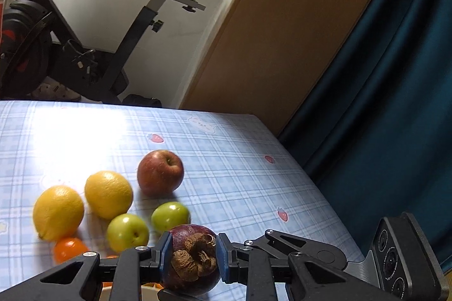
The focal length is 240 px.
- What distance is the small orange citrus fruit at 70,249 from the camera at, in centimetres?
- 19.6 centimetres
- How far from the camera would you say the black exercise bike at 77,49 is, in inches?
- 26.8 inches
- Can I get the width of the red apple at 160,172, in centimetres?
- 6.1 centimetres
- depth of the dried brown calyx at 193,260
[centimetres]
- 14.7 centimetres
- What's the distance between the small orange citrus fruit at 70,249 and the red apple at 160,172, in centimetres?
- 14.3 centimetres
